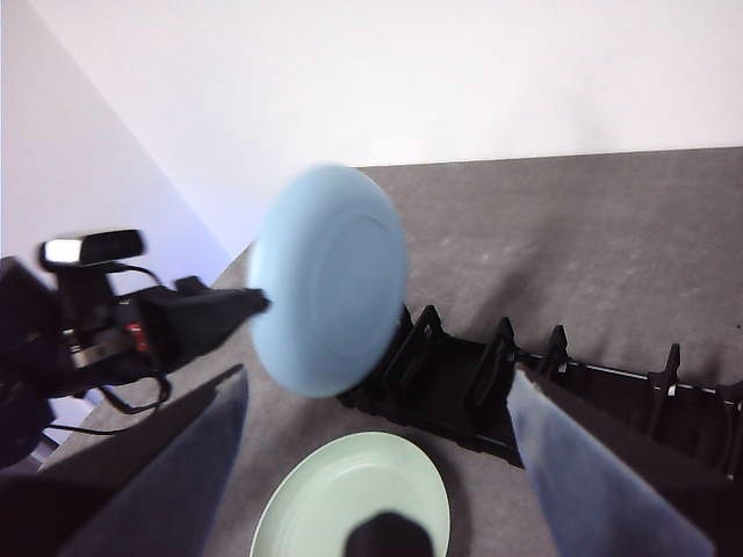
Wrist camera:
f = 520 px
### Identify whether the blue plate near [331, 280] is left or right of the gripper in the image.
The blue plate near [331, 280]? left.

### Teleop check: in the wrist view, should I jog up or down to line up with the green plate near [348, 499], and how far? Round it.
The green plate near [348, 499] is 33 centimetres down.

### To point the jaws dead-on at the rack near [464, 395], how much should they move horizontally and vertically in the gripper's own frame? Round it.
Go 8 centimetres to the right and 21 centimetres down.

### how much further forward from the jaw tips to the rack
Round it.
Approximately 31 centimetres.

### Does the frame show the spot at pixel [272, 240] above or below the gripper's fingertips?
In the frame, the spot at pixel [272, 240] is above the gripper's fingertips.

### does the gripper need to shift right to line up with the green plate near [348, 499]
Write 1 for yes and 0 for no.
0

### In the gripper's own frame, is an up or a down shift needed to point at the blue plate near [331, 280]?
In the tool frame, the vertical direction toward the blue plate near [331, 280] is down.

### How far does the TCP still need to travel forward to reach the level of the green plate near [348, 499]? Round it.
Roughly 29 centimetres ahead of the tips.

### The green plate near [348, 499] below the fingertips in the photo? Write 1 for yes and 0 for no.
1.

